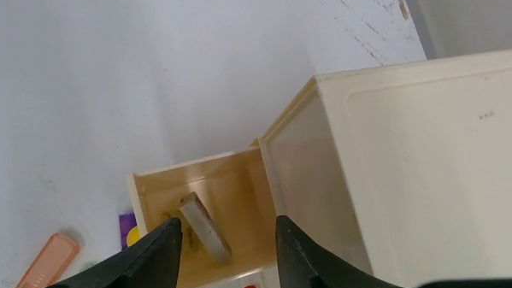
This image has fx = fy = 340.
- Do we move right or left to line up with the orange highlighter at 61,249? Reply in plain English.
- In the photo, the orange highlighter at 61,249 is found to the left of the gripper.
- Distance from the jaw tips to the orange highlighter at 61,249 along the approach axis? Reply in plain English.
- The approach depth from the fingertips to the orange highlighter at 61,249 is about 7 centimeters.
